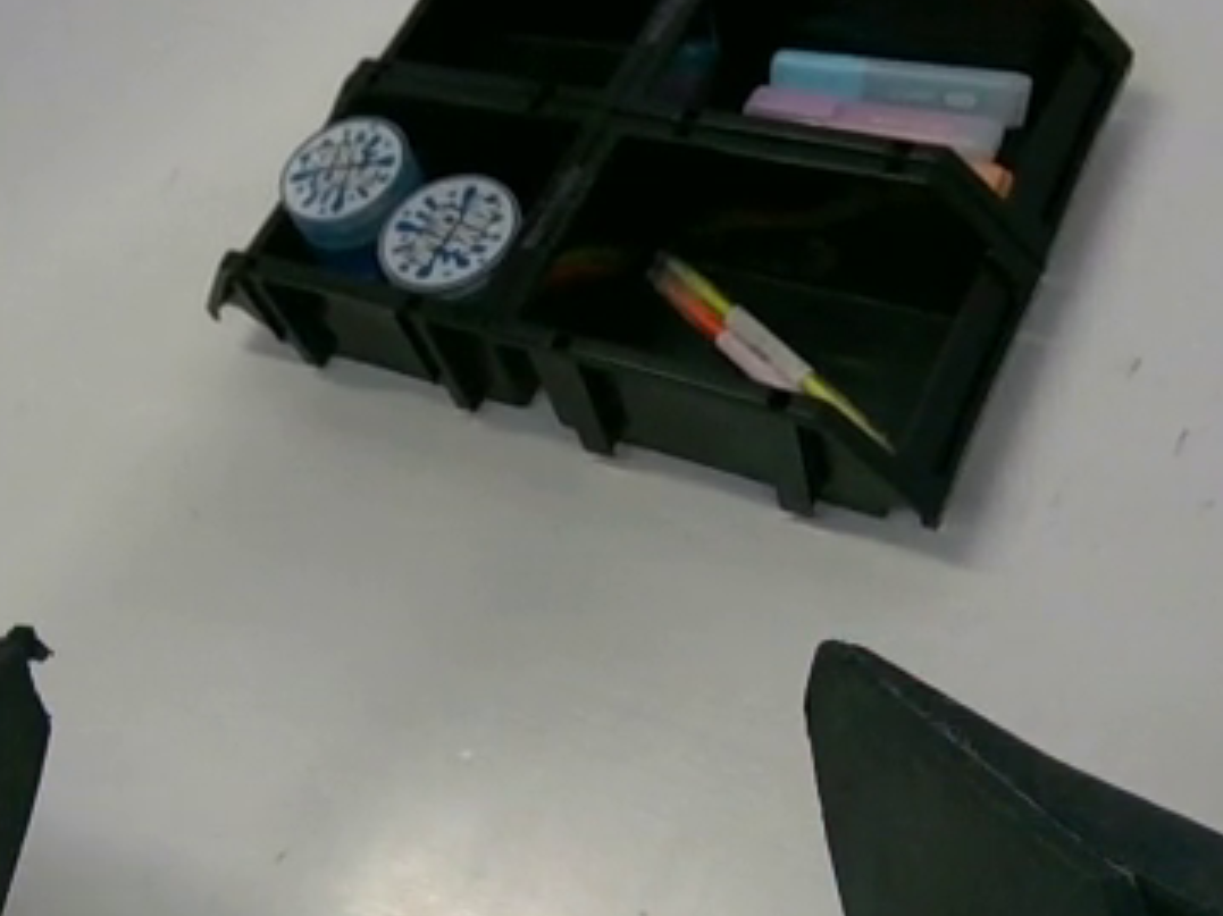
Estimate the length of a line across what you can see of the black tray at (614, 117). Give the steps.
Real size ≈ 31.2 cm
Edges: (373, 63), (1040, 272)
Apparent size = √((1040 − 373)² + (272 − 63)²) = 699 px
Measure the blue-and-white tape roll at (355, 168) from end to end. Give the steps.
Real size ≈ 6.9 cm
Edges: (315, 249), (382, 119)
Apparent size = √((382 − 315)² + (249 − 119)²) = 146 px
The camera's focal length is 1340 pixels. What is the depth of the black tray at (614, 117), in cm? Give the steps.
Depth = focal length × real size / apparent size = 1340 × 31.2 / 699 = 59.8 cm
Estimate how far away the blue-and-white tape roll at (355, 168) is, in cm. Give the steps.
Depth = focal length × real size / apparent size = 1340 × 6.9 / 146 = 63.3 cm
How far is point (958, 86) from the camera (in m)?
0.590
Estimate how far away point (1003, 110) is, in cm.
58.0
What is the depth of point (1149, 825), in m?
0.093
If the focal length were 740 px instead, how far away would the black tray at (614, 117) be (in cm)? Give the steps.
Depth = focal length × real size / apparent size = 740 × 31.2 / 699 = 33.0 cm
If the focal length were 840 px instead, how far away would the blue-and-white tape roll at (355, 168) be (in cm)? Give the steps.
Depth = focal length × real size / apparent size = 840 × 6.9 / 146 = 39.7 cm
